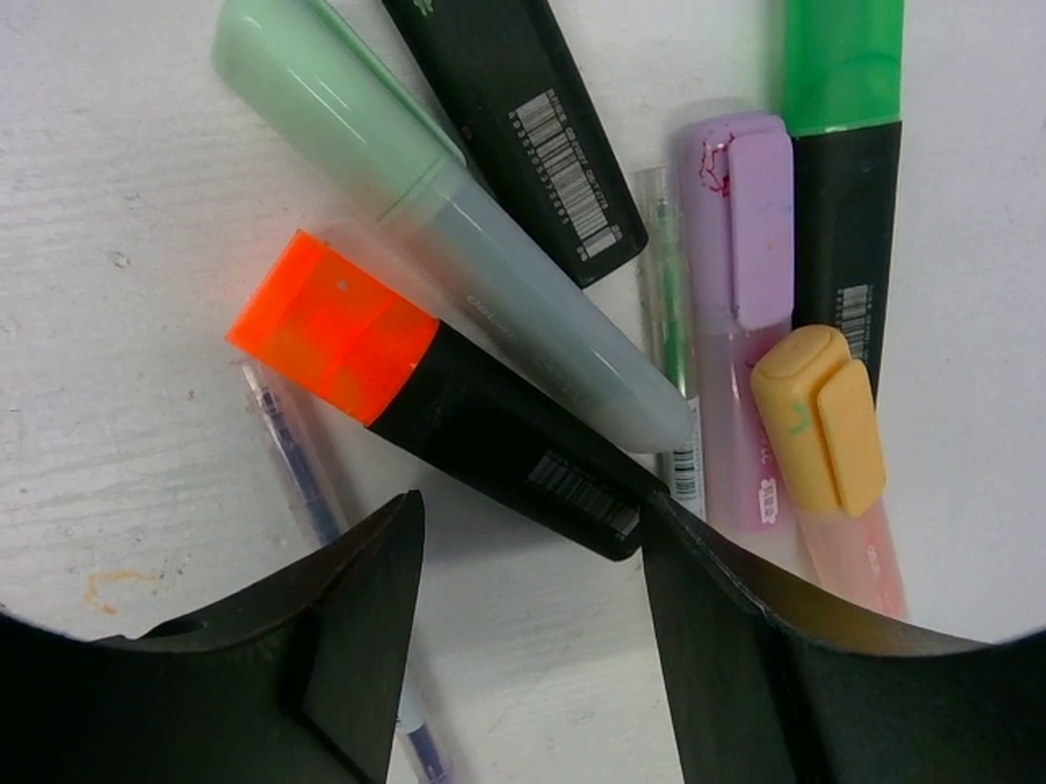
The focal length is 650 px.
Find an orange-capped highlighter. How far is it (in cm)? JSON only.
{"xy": [811, 391], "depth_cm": 13.6}
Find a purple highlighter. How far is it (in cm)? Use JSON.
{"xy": [736, 159], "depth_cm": 13.2}
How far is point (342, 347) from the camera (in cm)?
12.5
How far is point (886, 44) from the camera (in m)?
0.13
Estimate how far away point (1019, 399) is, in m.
0.19
